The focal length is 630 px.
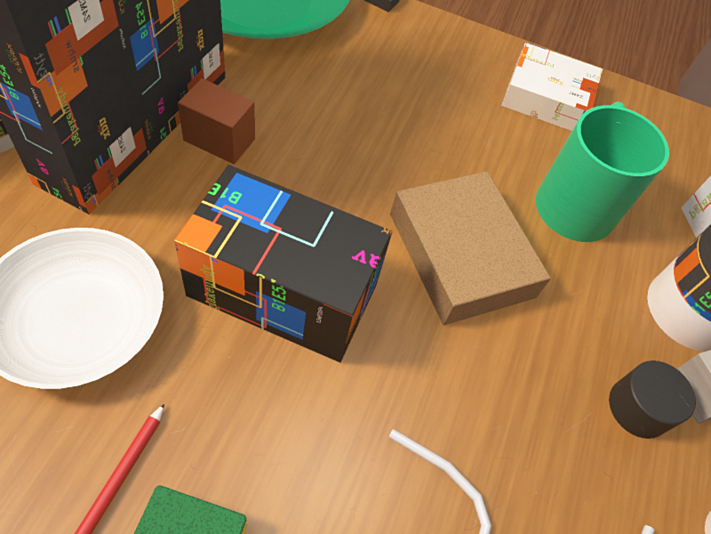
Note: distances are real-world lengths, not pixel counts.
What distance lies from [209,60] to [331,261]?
25.4 cm

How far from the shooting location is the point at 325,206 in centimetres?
44.0

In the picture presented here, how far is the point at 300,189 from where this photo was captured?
0.541 metres

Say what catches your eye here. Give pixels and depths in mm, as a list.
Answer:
- box (467, 246): 490 mm
- block (217, 120): 510 mm
- bowl (75, 306): 454 mm

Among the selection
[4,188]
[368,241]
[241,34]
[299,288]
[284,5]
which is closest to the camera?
[299,288]

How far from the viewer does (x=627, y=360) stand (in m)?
0.492

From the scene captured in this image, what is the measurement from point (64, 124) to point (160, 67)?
0.102 m

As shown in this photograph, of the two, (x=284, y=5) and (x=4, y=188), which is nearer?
(x=4, y=188)

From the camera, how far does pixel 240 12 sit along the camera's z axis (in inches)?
25.46

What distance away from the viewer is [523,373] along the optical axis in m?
0.475

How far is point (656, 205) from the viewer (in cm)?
58.3

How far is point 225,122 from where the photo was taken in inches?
20.04

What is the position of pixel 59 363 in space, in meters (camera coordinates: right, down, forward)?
(-0.202, 0.066, 0.429)

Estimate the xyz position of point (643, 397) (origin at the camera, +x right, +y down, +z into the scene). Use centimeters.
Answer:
(20.0, 9.0, 43.8)

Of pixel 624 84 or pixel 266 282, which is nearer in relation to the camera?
pixel 266 282

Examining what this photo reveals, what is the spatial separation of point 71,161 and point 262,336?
0.607ft

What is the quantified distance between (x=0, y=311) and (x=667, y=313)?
497mm

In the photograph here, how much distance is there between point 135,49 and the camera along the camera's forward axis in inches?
17.98
